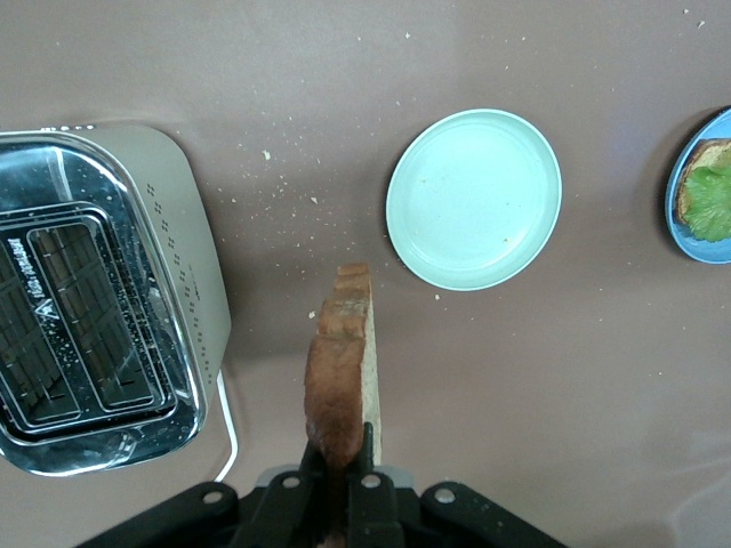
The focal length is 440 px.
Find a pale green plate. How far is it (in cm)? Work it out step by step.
Pixel: (474, 201)
Edges: (407, 266), (540, 133)
Size in the image = sqrt((540 - 407)^2 + (266 - 133)^2) = 188 px
True size ≈ 19.8 cm
Distance from the camera = focal length * true size / size in the image = 440 * 19.8 / 188 = 46.3 cm
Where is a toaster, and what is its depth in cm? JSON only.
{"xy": [98, 291], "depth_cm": 33.7}
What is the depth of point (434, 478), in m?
0.64
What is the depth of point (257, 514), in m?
0.10
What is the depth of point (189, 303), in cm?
33.2
